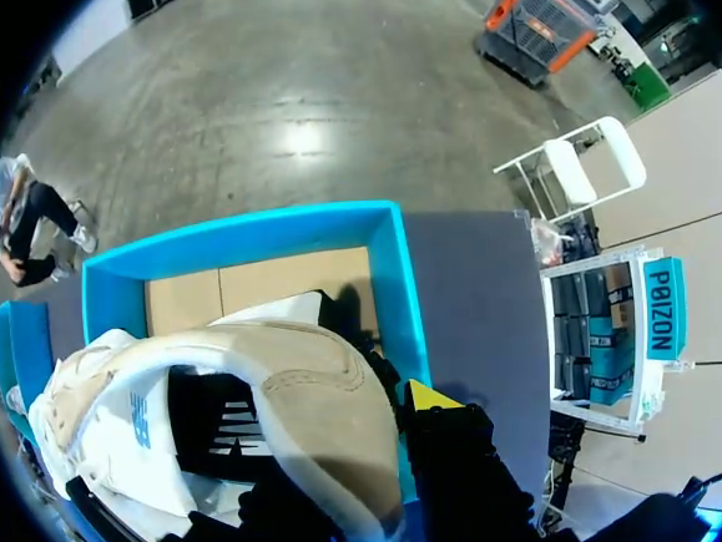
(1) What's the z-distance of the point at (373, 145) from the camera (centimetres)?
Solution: 131.3 cm
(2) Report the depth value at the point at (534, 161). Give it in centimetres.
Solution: 138.5 cm
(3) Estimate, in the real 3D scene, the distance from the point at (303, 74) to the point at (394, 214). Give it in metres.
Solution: 1.743 m
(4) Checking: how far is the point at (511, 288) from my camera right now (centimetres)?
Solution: 40.1 cm
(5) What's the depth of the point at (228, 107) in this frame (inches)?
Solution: 48.6 in
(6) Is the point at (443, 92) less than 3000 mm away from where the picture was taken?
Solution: yes
